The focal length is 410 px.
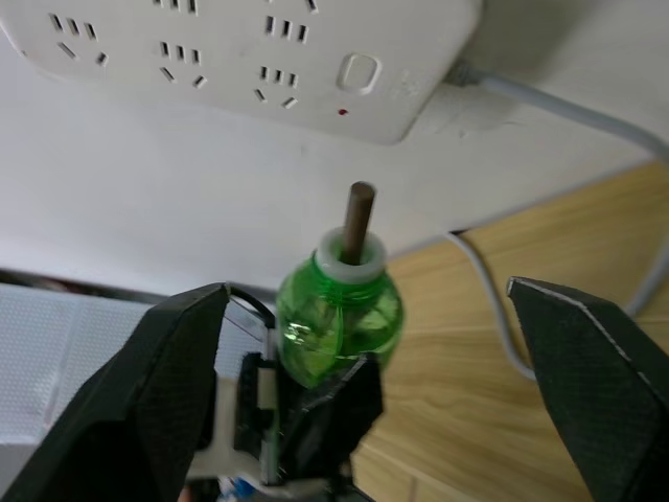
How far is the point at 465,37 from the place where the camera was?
0.14m

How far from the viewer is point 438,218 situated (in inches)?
16.96

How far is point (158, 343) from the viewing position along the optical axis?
0.07 m

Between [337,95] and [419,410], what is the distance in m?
0.38

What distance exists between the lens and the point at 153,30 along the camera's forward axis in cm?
14.4

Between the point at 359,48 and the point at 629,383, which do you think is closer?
the point at 629,383

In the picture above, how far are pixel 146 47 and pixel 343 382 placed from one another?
0.480ft

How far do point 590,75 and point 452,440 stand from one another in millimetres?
328

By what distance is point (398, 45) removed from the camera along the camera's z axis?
0.14 meters

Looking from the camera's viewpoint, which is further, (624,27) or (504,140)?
(504,140)

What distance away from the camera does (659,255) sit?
0.24m

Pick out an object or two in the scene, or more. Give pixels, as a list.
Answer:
- wick (359,221)

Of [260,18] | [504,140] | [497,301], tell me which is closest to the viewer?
[260,18]

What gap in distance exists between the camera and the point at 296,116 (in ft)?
0.60

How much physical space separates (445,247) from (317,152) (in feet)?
0.73

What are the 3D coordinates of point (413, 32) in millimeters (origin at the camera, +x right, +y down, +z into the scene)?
(27, -75, 136)

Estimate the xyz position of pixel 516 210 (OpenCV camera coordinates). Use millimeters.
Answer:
(170, -41, 377)

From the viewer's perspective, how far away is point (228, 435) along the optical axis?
201 millimetres
